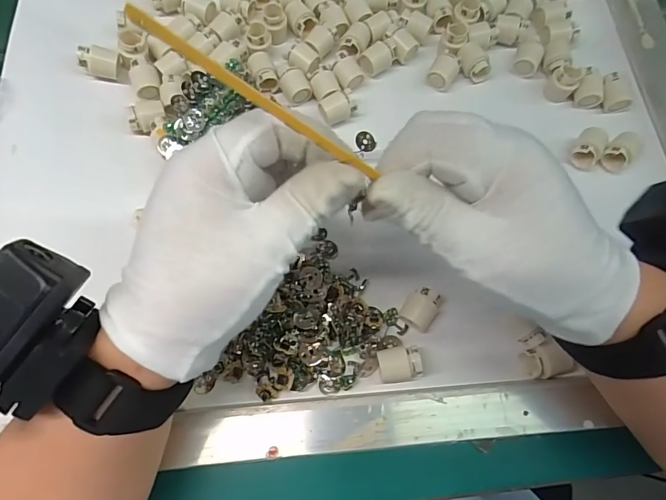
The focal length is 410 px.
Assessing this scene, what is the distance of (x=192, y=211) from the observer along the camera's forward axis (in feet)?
0.499

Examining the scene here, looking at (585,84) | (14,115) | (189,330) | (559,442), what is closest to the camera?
(189,330)

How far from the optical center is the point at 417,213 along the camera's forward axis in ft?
0.550

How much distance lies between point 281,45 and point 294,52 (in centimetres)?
2.0

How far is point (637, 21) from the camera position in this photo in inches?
13.61

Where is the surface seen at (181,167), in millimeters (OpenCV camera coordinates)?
(-58, -32, 157)

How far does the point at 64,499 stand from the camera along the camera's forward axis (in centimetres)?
16.9

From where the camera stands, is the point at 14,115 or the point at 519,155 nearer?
the point at 519,155

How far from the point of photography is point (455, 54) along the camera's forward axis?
0.337 metres

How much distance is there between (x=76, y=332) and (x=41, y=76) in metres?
0.248

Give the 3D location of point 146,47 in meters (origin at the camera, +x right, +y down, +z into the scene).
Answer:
(-0.143, -0.155, 0.314)

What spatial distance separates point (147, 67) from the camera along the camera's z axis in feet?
1.031

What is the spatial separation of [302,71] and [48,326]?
0.257 meters

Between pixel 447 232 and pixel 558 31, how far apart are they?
28.4 centimetres

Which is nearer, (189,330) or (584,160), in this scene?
(189,330)

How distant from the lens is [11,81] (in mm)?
297

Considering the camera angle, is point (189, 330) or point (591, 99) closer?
point (189, 330)

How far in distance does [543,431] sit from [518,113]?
0.796 ft

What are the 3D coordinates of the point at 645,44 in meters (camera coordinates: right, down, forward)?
(0.257, -0.169, 0.338)

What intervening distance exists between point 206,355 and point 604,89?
358 millimetres

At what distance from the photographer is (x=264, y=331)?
0.859 ft

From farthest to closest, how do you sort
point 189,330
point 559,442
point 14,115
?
point 14,115 > point 559,442 > point 189,330

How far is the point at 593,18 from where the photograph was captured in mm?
363
